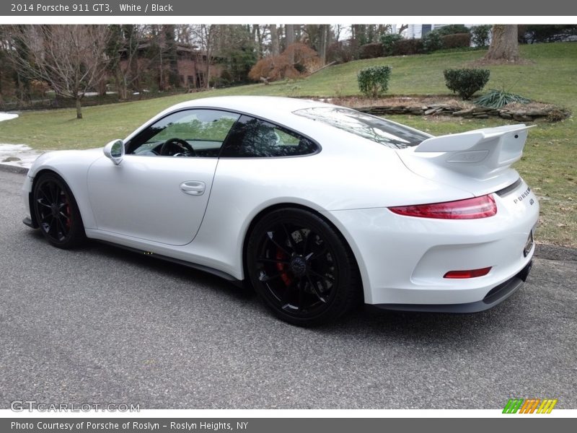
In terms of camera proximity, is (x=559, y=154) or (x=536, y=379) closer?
(x=536, y=379)

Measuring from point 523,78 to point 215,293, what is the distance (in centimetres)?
1606

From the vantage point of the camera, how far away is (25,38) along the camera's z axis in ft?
79.8

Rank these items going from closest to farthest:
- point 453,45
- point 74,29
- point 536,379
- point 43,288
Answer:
point 536,379 → point 43,288 → point 74,29 → point 453,45

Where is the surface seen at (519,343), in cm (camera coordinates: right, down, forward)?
(133, 73, 286)

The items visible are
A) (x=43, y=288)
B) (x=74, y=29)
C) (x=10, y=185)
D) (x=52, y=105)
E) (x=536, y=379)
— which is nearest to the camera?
(x=536, y=379)

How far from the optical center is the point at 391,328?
10.1 feet

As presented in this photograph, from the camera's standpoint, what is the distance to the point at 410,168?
9.14 ft

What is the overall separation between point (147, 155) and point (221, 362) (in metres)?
1.87

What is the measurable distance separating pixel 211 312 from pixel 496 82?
15.3 meters

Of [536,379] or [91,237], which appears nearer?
[536,379]

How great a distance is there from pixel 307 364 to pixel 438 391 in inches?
26.6

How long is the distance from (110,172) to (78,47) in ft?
71.8

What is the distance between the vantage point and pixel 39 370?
103 inches

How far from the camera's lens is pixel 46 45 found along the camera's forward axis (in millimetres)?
23109

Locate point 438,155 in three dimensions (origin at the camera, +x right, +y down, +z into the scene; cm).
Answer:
(85, -35, 285)

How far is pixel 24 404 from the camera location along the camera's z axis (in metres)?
2.36

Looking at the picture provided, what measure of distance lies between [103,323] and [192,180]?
109cm

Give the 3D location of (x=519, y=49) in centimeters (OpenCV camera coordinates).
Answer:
(1103, -796, 2380)

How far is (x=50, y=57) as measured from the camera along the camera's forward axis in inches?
933

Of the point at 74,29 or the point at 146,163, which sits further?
the point at 74,29

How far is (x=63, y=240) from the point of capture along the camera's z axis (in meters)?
4.47

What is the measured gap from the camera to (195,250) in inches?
139
